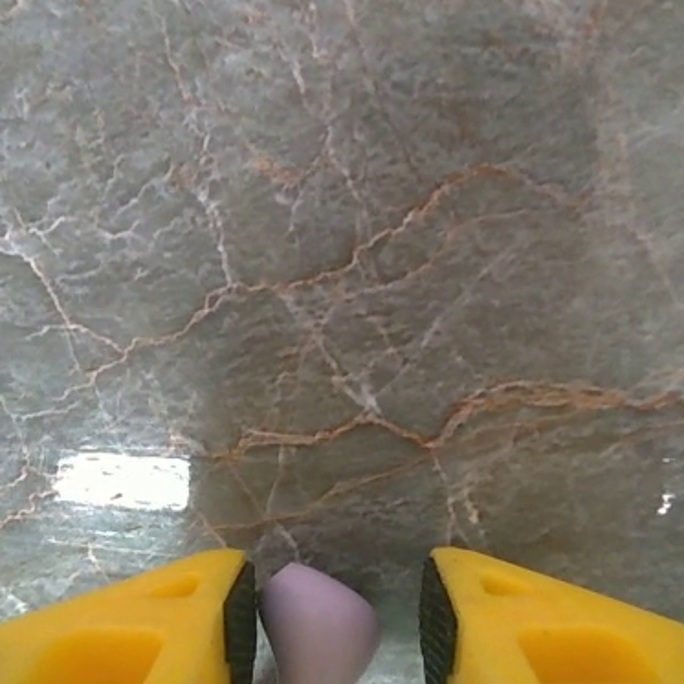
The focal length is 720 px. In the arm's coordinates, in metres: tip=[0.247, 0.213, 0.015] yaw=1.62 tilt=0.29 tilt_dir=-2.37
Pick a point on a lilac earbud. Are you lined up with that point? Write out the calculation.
Lilac earbud: at (319, 624)
Spot straight below the gripper: (340, 580)
Gap right in the picture ≈ -0.002 m
Gap up in the picture ≈ -0.003 m
Picture right, in the arm's axes = (cos(yaw), sin(yaw)) = (cos(1.62), sin(1.62)) = (-0.049, 0.999)
Picture up, in the arm's axes = (-sin(yaw), cos(yaw)) = (-0.999, -0.049)
Move = gap right * picture right + gap up * picture up = -0.002 * (-0.049, 0.999) + (-0.003) * (-0.999, -0.049) = (0.003, -0.002) m
New position = tip + move = (0.247, 0.213) + (0.003, -0.002) = (0.250, 0.211) m
Length of the move = sqrt(0.003^2 + (-0.002)^2) = 0.004 m
Lined up (within 0.02 m)? 0.004 < 0.02, so yes
